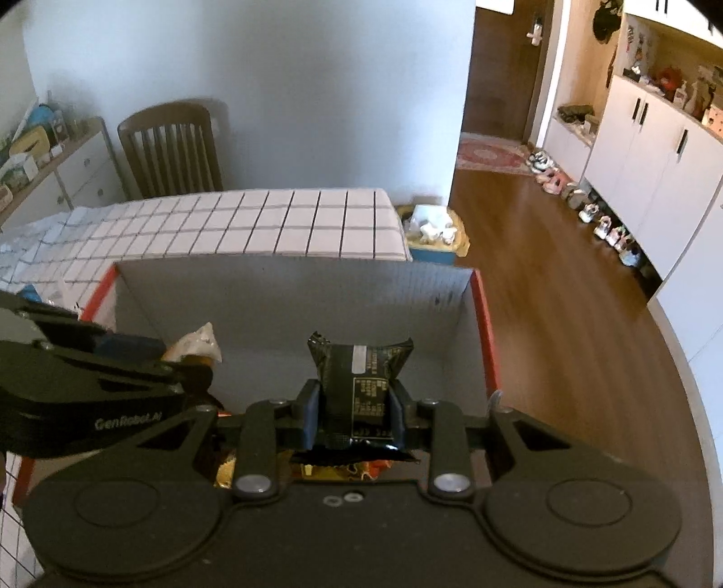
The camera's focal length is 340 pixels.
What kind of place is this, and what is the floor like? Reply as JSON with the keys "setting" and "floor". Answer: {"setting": "inside a home", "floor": "brown wood-look flooring"}
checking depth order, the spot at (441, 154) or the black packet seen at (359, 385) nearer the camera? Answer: the black packet seen at (359, 385)
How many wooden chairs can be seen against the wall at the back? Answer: There is one wooden chair.
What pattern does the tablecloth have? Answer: It has a grid of dark lines on a white background.
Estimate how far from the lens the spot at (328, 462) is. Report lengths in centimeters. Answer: 11.8 cm
